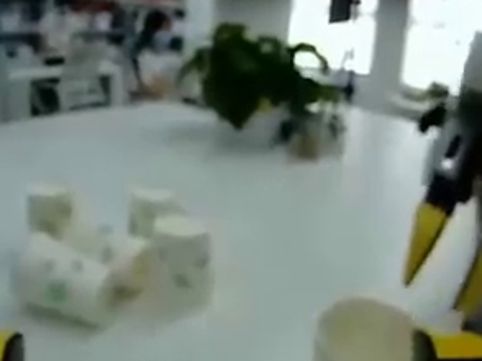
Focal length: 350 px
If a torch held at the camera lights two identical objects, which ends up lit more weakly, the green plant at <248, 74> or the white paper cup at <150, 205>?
The green plant.

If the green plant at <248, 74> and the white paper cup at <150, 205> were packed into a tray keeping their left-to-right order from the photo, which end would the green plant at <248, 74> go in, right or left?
Right.

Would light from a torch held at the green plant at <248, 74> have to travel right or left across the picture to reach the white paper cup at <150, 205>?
Left.

